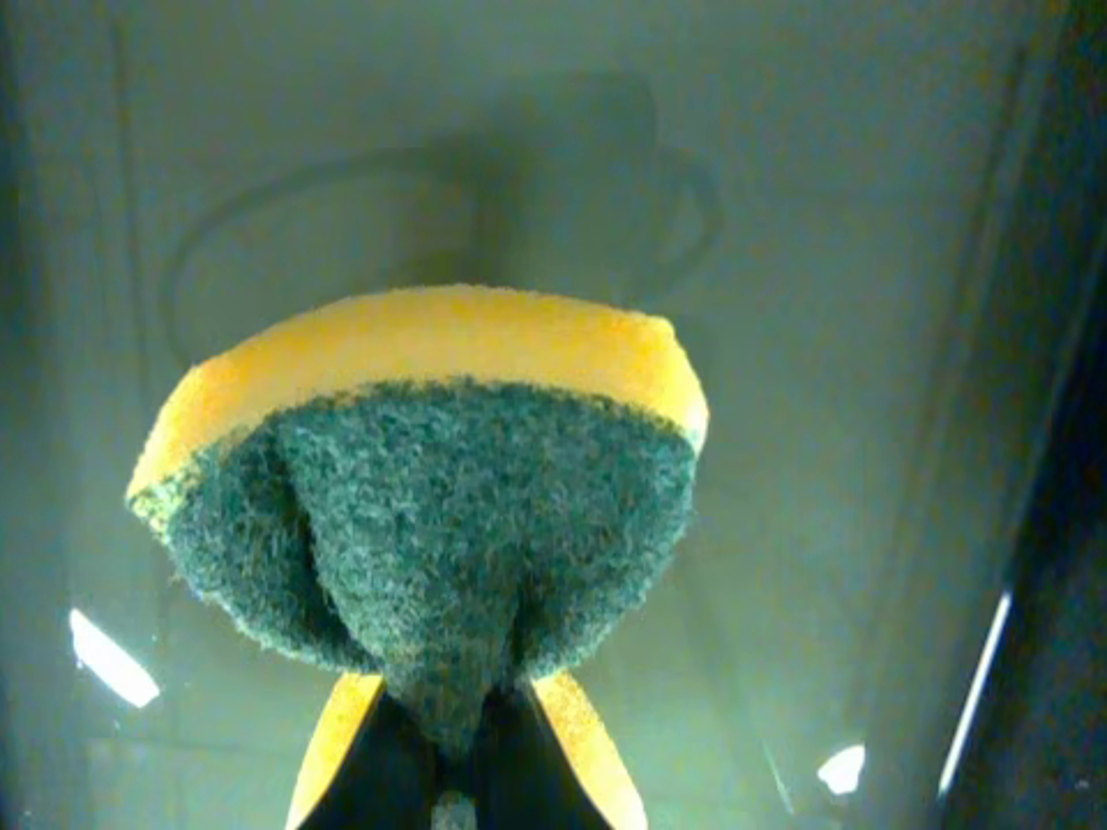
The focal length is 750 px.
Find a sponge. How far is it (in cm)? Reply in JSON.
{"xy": [411, 483], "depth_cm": 7.2}
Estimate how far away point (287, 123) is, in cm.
10.8
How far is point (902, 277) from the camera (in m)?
0.106
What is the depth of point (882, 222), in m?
0.104
